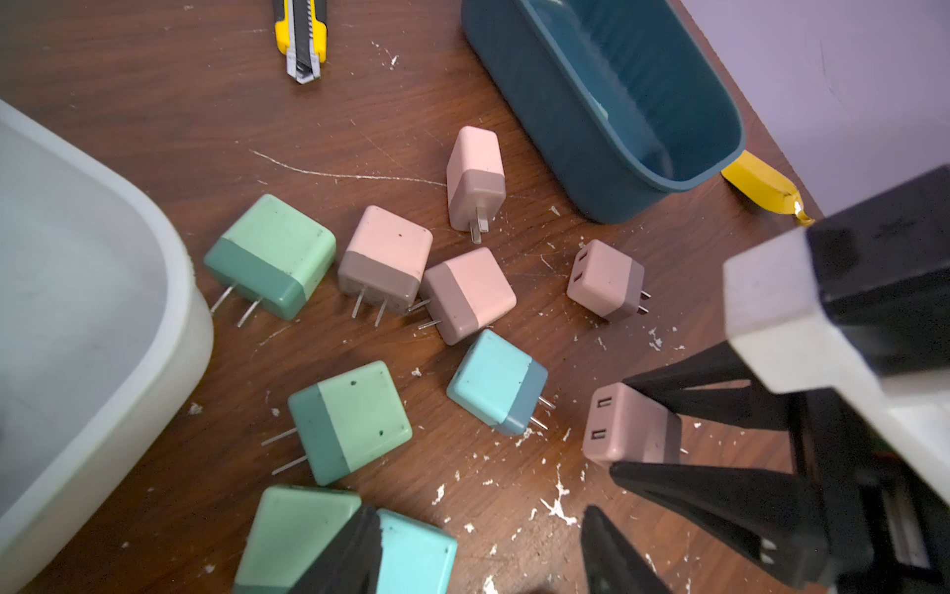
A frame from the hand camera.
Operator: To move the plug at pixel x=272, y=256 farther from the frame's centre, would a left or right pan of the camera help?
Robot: right
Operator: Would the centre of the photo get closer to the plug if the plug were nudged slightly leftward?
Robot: no
